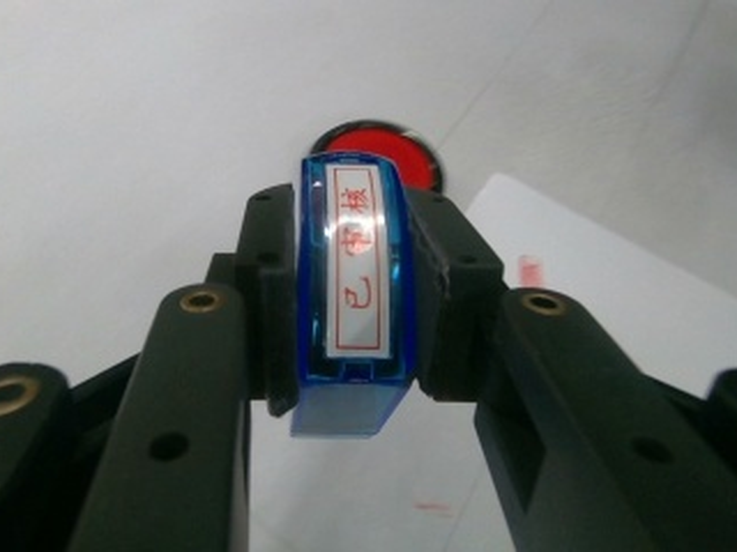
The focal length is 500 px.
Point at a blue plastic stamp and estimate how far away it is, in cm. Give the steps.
Position in the image: (355, 311)
Edges: (299, 293), (412, 296)
Apparent size = √((412 − 299)² + (296 − 293)²) = 113 px
Real size ≈ 2.0 cm
Distance = focal length × real size ÷ apparent size = 500 × 2.0 ÷ 113 = 8.8 cm
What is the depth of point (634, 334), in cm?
22.6
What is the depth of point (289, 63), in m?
0.302
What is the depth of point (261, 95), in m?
0.286
